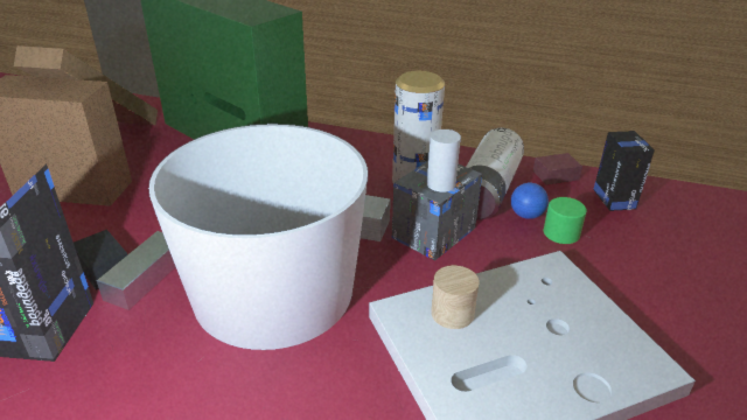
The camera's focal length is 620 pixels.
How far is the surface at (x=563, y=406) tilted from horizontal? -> Approx. 0°
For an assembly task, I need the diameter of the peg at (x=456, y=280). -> Approx. 3.7 centimeters
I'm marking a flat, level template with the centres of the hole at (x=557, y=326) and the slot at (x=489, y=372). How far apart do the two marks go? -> Approx. 8.3 centimeters
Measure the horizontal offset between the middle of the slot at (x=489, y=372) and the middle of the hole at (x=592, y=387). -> Approx. 7.8 centimeters
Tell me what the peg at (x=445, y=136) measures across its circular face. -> Approx. 2.8 centimeters
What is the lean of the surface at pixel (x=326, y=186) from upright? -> Approx. 6°
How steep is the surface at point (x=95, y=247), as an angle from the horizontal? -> Approx. 0°
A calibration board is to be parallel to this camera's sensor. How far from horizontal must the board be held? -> Approx. 55°
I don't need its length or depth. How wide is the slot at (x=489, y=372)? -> Approx. 2.0 centimeters
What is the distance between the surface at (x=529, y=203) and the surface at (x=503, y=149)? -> Approx. 8.0 centimeters
